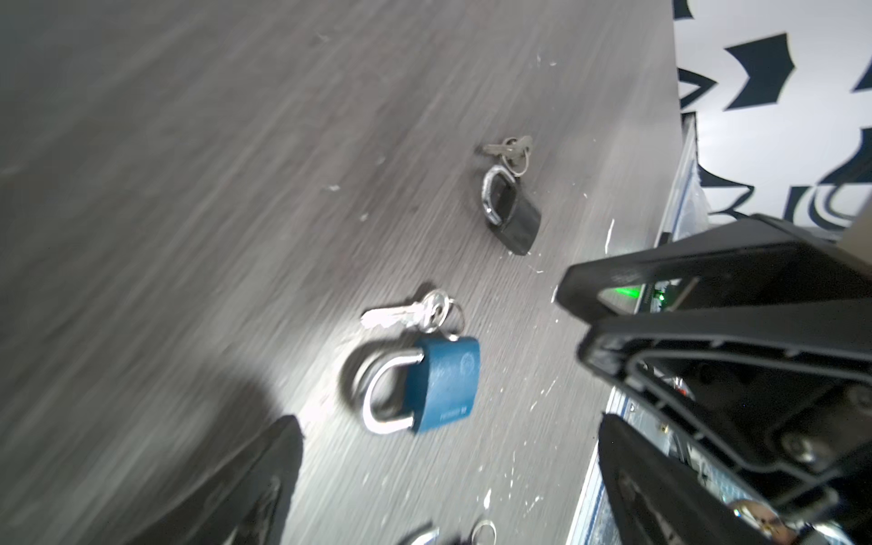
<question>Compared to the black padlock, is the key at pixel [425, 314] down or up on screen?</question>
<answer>down</answer>
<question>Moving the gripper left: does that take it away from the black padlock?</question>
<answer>yes</answer>
